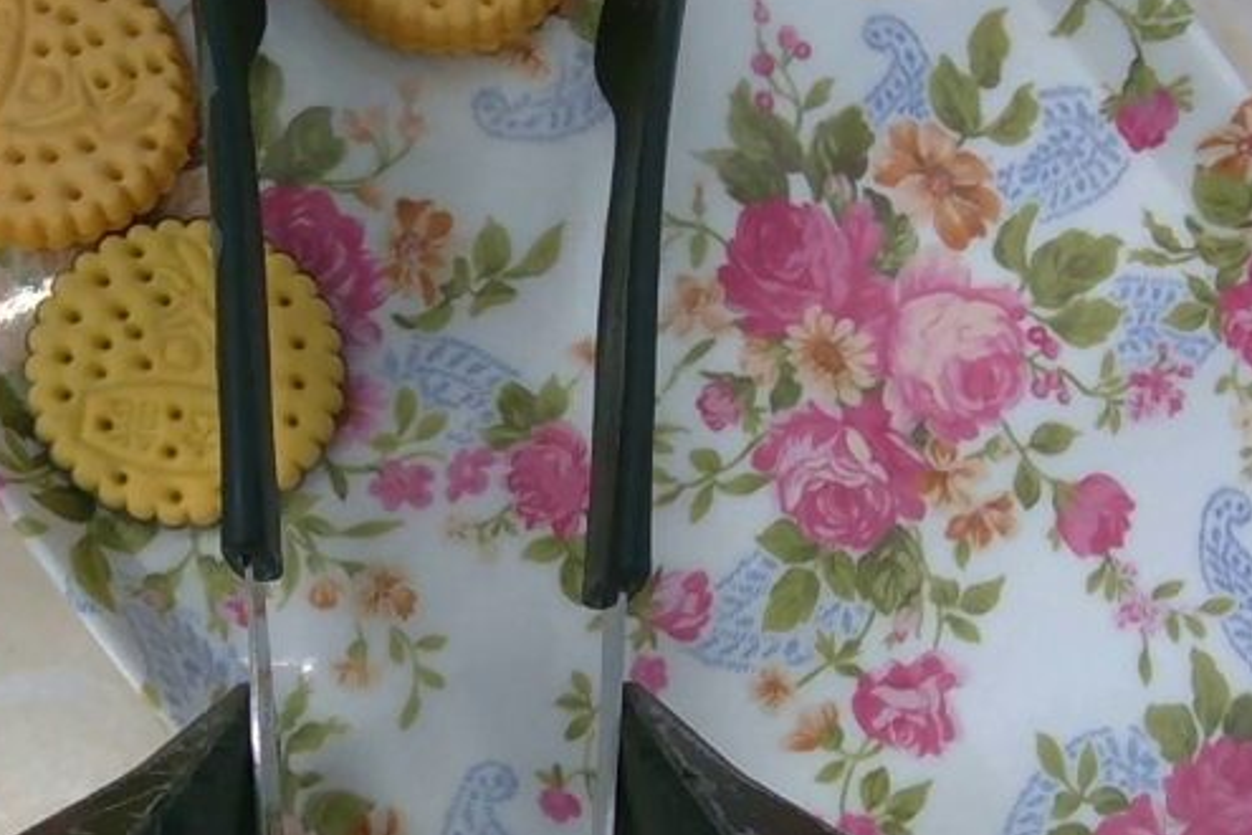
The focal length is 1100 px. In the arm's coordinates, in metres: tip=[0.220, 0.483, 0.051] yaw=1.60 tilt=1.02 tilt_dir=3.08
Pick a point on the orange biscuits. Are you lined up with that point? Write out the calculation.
Orange biscuits: pixel (31, 89)
Where the gripper would land, going straight down: (419, 710)
Error right in the image: about -0.062 m
Error up in the image: about 0.095 m
Image right, in the arm's axes = (cos(yaw), sin(yaw)) = (cos(1.60), sin(1.60)) = (-0.029, 1.000)
Image up, in the arm's axes = (-sin(yaw), cos(yaw)) = (-1.000, -0.029)
Move = error right * image right + error up * image up = -0.062 * (-0.029, 1.000) + 0.095 * (-1.000, -0.029) = (-0.093, -0.065) m
Target = tip + move = (0.220, 0.483) + (-0.093, -0.065) = (0.127, 0.418) m
Length of the move = sqrt((-0.093)^2 + (-0.065)^2) = 0.113 m
Lined up (within 0.02 m)? 0.113 >= 0.02, so no
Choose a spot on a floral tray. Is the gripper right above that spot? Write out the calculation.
Floral tray: pixel (967, 780)
Where the gripper would land, going straight down: (419, 710)
Error right in the image: about 0.096 m
Error up in the image: about -0.012 m
Image right, in the arm's axes = (cos(yaw), sin(yaw)) = (cos(1.60), sin(1.60)) = (-0.029, 1.000)
Image up, in the arm's axes = (-sin(yaw), cos(yaw)) = (-1.000, -0.029)
Move = error right * image right + error up * image up = 0.096 * (-0.029, 1.000) + (-0.012) * (-1.000, -0.029) = (0.009, 0.096) m
Target = tip + move = (0.220, 0.483) + (0.009, 0.096) = (0.229, 0.579) m
Length of the move = sqrt(0.009^2 + 0.096^2) = 0.096 m
Lined up (within 0.02 m)? 0.096 >= 0.02, so no
